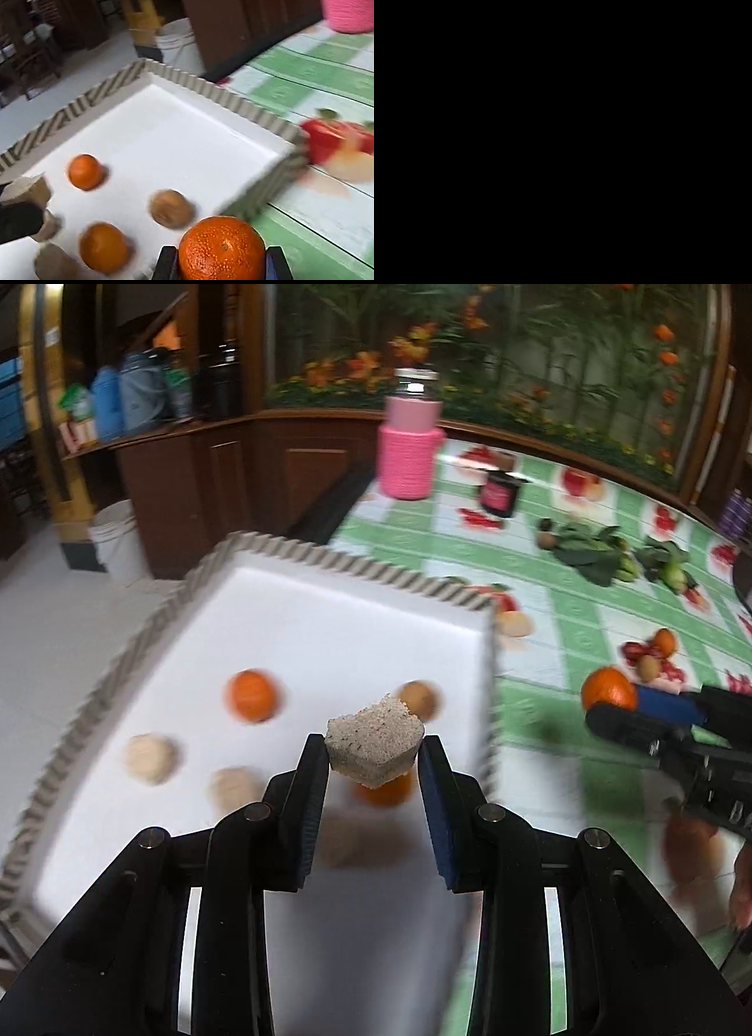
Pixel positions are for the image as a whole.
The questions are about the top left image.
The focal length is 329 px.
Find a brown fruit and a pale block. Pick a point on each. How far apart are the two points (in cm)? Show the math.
Brown fruit: pixel (169, 209), depth ~ 21.9 cm
Pale block: pixel (30, 188), depth ~ 16.2 cm
Offset across the image ~ 7.4 cm
Depth offset = 21.9 - 16.2 = 5.7 cm
Distance = sqrt(offset across the image**2 + depth offset**2) = sqrt(7.4**2 + 5.7**2) = 9.3 cm
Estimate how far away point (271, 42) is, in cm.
41.2
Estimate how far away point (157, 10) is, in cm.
190.7
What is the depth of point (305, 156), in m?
0.235
